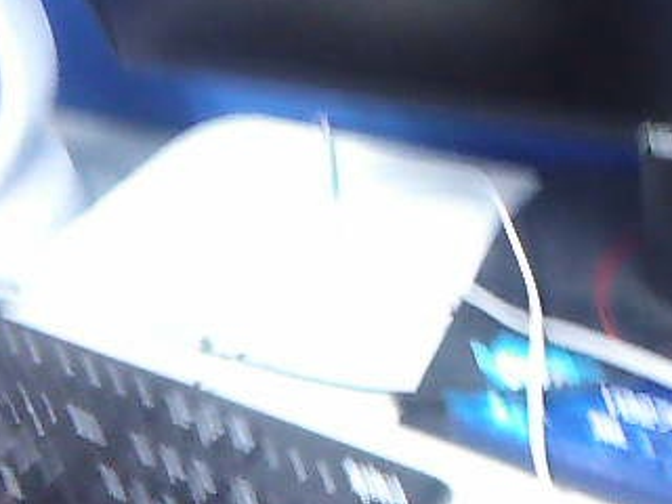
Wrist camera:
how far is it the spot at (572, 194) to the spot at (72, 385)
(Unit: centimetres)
30

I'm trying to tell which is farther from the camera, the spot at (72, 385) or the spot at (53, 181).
spot at (53, 181)

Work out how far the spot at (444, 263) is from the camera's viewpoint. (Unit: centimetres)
55

